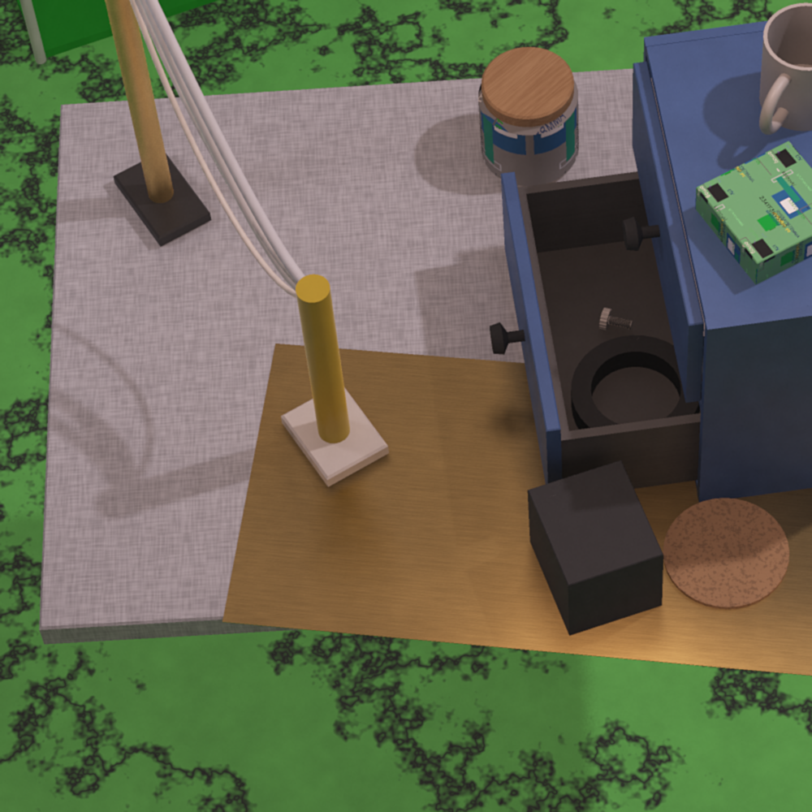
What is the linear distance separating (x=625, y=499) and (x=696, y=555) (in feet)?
0.33

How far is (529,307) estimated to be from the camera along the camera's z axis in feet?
7.91

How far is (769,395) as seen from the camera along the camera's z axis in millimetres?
2312

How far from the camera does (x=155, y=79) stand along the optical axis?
379.1 cm

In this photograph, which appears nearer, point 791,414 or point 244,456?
point 791,414

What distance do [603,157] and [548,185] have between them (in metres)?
0.16

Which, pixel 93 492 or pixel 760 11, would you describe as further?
pixel 760 11

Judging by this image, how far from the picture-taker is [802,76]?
2.27 m

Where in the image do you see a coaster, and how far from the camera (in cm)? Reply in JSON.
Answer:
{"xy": [726, 553], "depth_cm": 240.8}

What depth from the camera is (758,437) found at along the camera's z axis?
2.36 metres

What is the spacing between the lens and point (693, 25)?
3786 millimetres

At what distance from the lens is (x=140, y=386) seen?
8.329 feet

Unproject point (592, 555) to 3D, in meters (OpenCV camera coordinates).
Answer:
(0.149, 0.119, 2.322)

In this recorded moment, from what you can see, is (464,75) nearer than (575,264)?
No

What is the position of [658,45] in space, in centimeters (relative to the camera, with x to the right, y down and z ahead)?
(20.7, -29.4, 237.8)

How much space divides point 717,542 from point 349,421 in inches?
13.03

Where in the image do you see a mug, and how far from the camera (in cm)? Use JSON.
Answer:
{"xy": [787, 71], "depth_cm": 226.6}

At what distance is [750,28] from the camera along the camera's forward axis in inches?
93.75

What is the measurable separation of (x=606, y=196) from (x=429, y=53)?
130.9 cm
